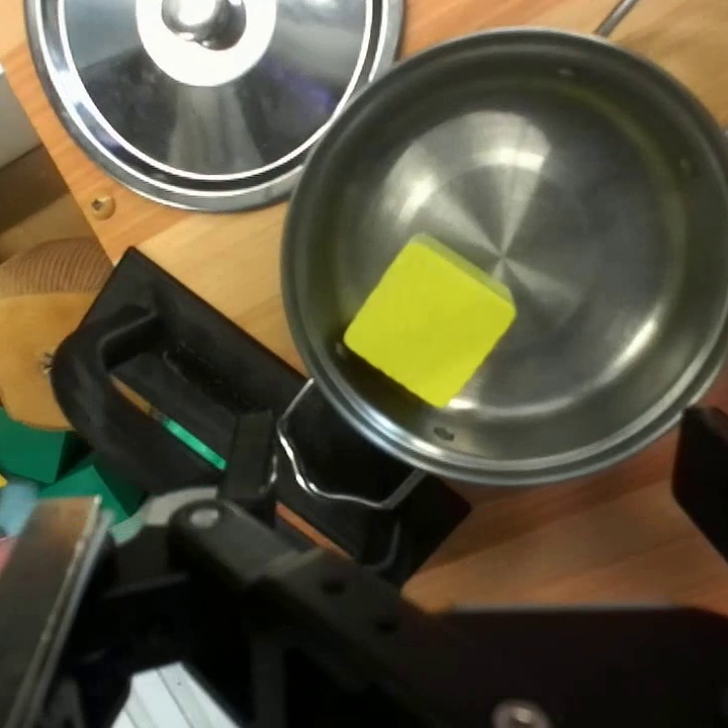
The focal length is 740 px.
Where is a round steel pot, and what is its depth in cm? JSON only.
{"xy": [606, 252], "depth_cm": 20.1}
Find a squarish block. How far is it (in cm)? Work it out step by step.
Location: (432, 324)
Endpoints: (392, 380), (471, 263)
Apparent span = sqrt((471 - 392)^2 + (380 - 263)^2) = 141 px
True span ≈ 3.7 cm
Depth = focal length * true span / apparent span = 740 * 3.7 / 141 = 19.4 cm
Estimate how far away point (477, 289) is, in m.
0.186
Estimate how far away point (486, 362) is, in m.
0.209
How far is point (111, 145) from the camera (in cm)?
21.2
